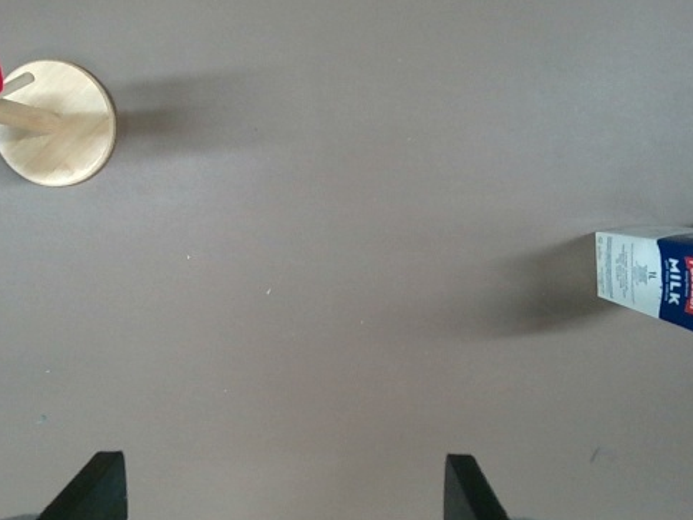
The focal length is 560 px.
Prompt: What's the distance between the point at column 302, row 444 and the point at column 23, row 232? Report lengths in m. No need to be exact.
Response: Best guess: 0.38 metres.

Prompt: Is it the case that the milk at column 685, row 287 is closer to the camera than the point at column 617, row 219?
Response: Yes

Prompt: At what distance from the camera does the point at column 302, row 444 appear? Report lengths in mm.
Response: 615 millimetres from the camera.

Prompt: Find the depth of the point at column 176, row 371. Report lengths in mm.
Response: The camera is 599 millimetres from the point at column 176, row 371.

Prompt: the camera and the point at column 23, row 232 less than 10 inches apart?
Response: No

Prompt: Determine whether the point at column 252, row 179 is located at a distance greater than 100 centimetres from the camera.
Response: No

